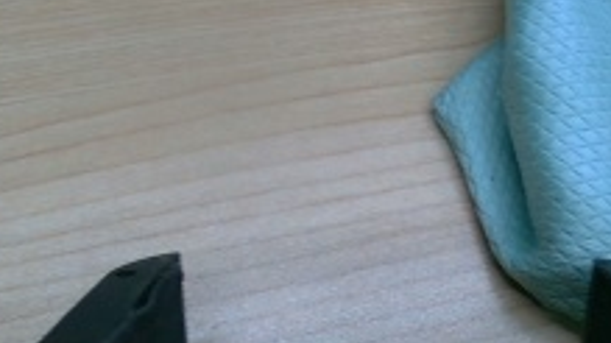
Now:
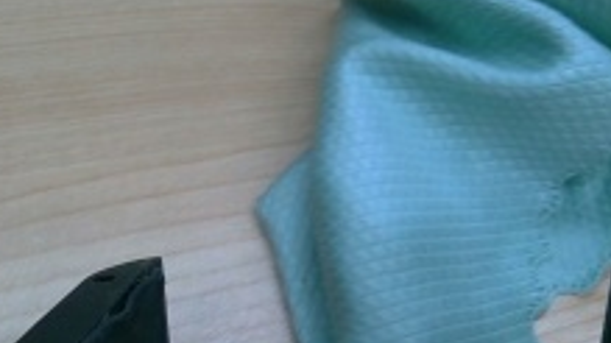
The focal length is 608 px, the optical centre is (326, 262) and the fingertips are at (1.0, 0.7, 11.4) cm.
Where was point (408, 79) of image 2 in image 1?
out of view
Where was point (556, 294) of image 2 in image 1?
out of view
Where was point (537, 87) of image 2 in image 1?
out of view
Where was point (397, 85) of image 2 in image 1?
out of view
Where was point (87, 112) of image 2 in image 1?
[249, 15]
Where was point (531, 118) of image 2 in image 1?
out of view
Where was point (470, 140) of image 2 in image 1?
out of view
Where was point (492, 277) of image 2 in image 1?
out of view
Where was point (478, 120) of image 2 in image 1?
out of view
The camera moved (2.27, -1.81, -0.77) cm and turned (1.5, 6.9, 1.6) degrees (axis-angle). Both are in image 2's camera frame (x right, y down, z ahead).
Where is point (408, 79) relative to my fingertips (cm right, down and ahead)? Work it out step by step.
Match in image 1: out of view, so can't triangulate
Estimated depth ≈ 13.8 cm
Right of the camera = (x − centre x) × depth ÷ focal length = (408 − 326) × 13.8 ÷ 608 = 1.9 cm
Down from the camera = (y − centre y) × depth ÷ focal length = (79 − 262) × 13.8 ÷ 608 = -4.2 cm
Offset = (right, down, depth) − fingertips = (1.9, -4.2, 13.8) − (1.0, 0.7, 11.4) = (0.9, -4.9, 2.4) cm
If I closed now, would that point be between the fingertips? no
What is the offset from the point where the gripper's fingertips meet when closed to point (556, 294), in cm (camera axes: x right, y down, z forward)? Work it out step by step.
Match in image 1: out of view, so can't triangulate
Estimated depth ≈ 14.1 cm
Right of the camera = (x − centre x) × depth ÷ focal length = (556 − 326) × 14.1 ÷ 608 = 5.3 cm
Down from the camera = (y − centre y) × depth ÷ focal length = (294 − 262) × 14.1 ÷ 608 = 0.7 cm
Offset = (right, down, depth) − fingertips = (5.3, 0.7, 14.1) − (1.0, 0.7, 11.4) = (4.3, 0.0, 2.7) cm
If I closed now, would that point be between the fingertips? no
